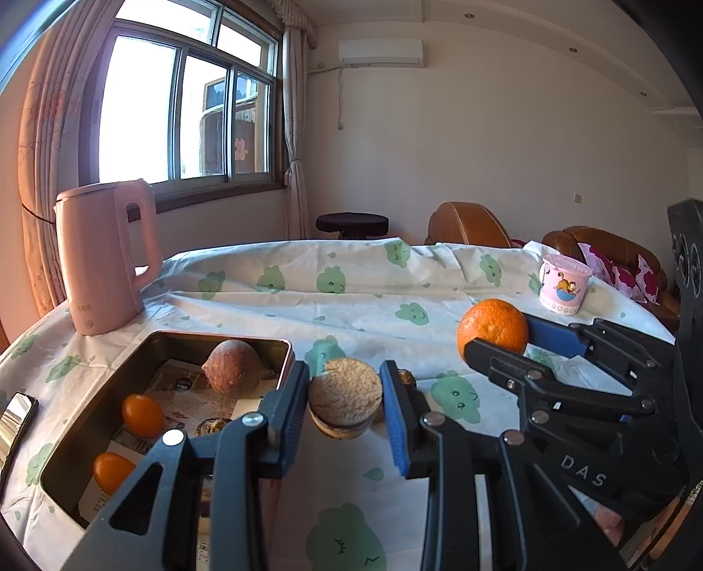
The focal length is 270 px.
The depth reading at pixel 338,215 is 7.4 ft.
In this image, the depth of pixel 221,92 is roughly 4.2 ft.
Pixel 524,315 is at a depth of 0.5 ft.
